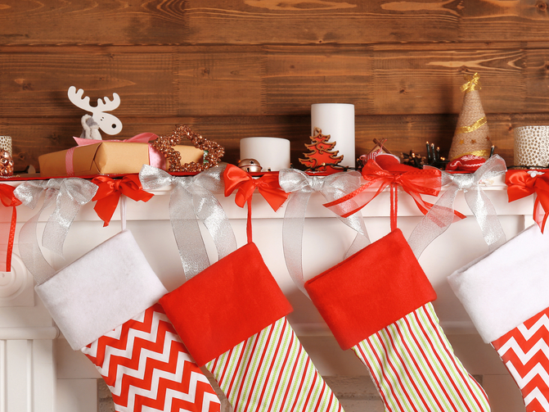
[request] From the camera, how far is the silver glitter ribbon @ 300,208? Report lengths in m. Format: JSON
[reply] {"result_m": 1.07}
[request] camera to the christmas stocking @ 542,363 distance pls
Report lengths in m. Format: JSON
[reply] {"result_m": 1.07}
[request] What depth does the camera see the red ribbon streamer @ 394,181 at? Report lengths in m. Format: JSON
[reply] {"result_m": 1.07}
